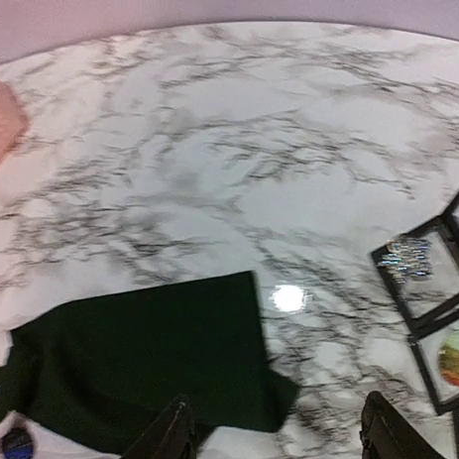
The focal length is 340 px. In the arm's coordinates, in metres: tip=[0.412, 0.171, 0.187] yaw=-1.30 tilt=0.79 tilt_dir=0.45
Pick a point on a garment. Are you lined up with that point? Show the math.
Garment: pixel (96, 367)
Where the gripper would land if lowered straight down: (315, 374)
Gap right in the picture: about -0.190 m
Gap up in the picture: about -0.001 m
Picture right, in the arm's axes = (cos(yaw), sin(yaw)) = (cos(-1.30), sin(-1.30)) = (0.267, -0.964)
Picture up, in the arm's axes = (-sin(yaw), cos(yaw)) = (0.964, 0.267)
Move = gap right * picture right + gap up * picture up = -0.190 * (0.267, -0.964) + (-0.001) * (0.964, 0.267) = (-0.052, 0.183) m
Goal = tip + move = (0.412, 0.171) + (-0.052, 0.183) = (0.360, 0.354) m
Length of the move = sqrt((-0.052)^2 + 0.183^2) = 0.190 m
Lined up (within 0.02 m)? 0.190 >= 0.02, so no
